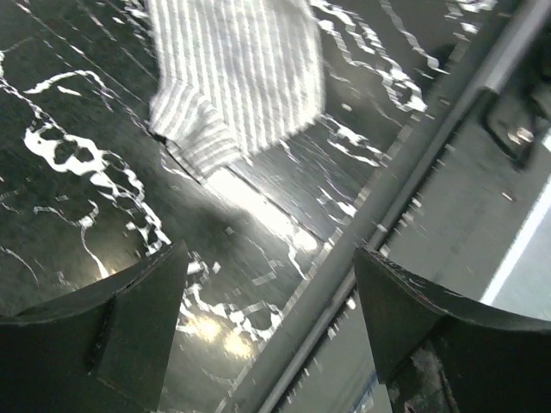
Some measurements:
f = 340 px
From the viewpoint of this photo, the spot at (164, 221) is 21.8 cm away.
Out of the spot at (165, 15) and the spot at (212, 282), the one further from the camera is the spot at (212, 282).
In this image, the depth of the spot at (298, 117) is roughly 20.4 cm.
